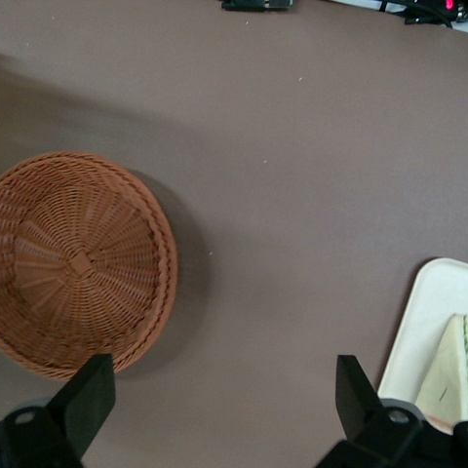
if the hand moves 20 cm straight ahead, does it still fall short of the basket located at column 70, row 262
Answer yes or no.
Yes.
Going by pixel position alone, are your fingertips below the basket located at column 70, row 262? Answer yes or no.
Yes.
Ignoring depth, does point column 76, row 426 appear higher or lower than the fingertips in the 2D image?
Lower.
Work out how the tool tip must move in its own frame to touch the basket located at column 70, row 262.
Left 23.9 cm, then down 3.8 cm, then forward 35.1 cm.
